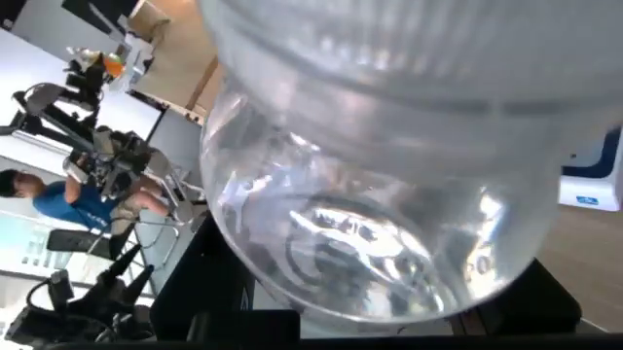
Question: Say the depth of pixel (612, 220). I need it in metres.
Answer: Roughly 0.341 metres from the viewpoint.

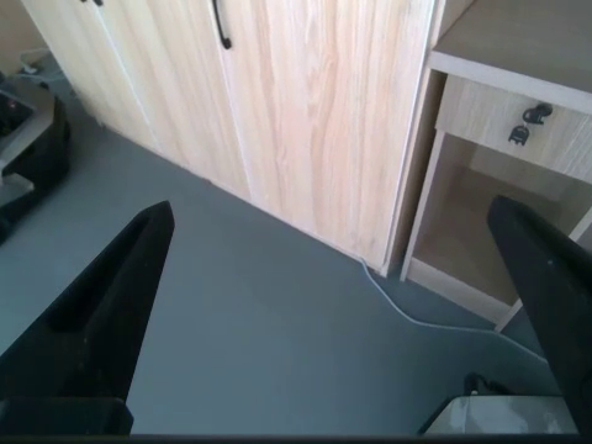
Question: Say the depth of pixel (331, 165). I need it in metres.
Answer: Roughly 0.896 metres from the viewpoint.

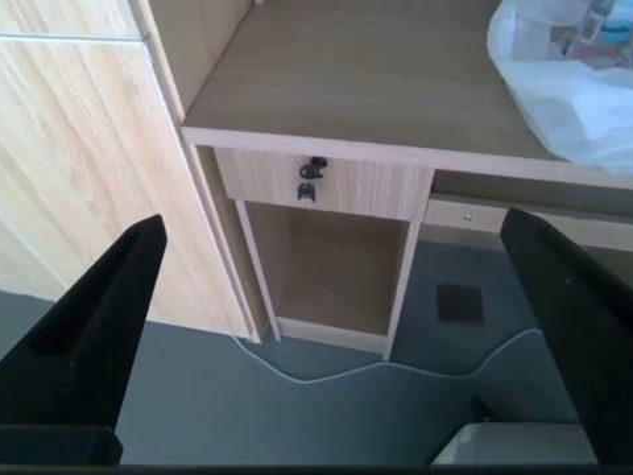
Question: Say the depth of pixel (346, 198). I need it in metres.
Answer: Roughly 0.606 metres from the viewpoint.

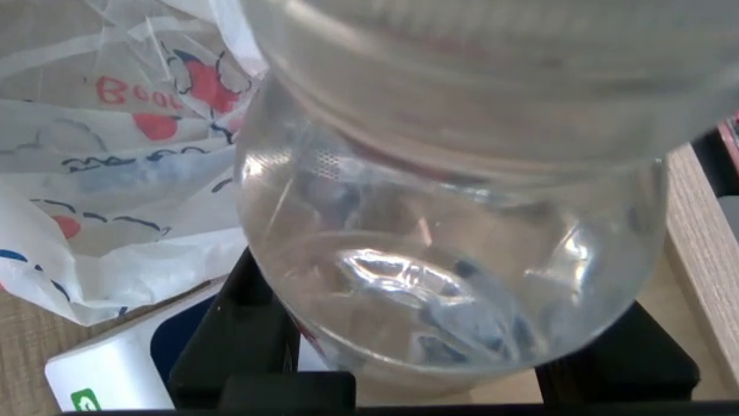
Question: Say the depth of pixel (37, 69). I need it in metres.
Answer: Roughly 0.196 metres from the viewpoint.

